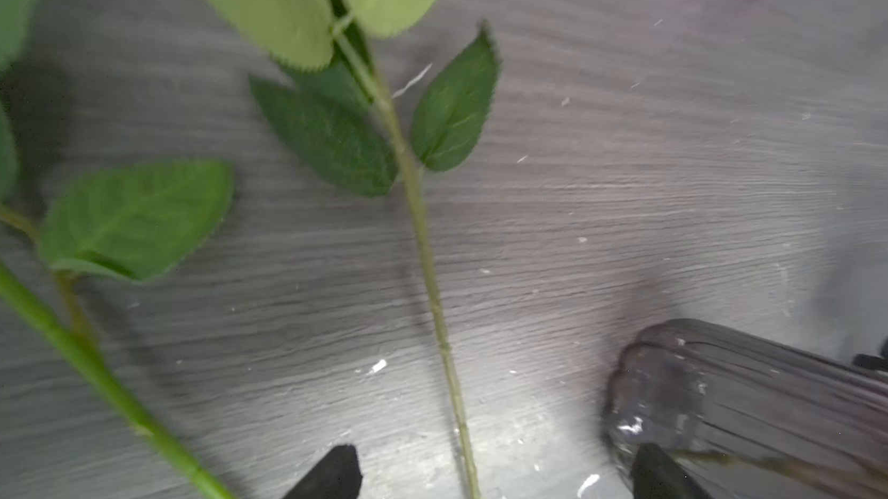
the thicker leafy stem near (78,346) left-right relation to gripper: Left
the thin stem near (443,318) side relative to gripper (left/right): Left
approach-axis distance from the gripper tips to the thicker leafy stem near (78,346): 25 mm
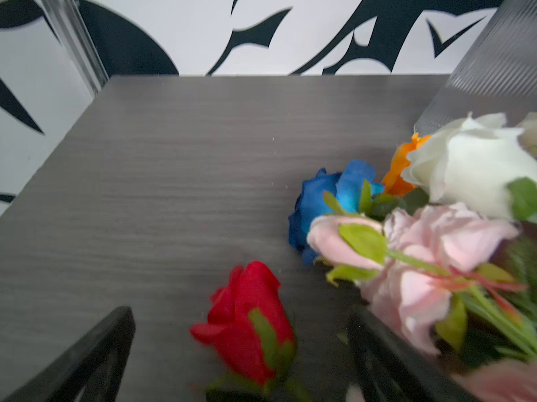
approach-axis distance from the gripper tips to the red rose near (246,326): 8 mm
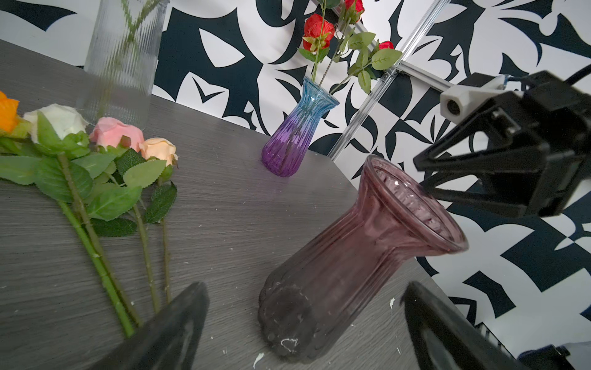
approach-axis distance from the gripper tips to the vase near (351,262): 69 mm
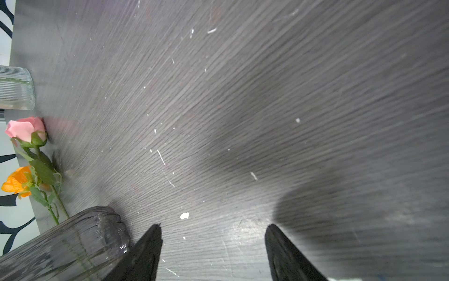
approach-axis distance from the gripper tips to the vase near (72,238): 53 mm
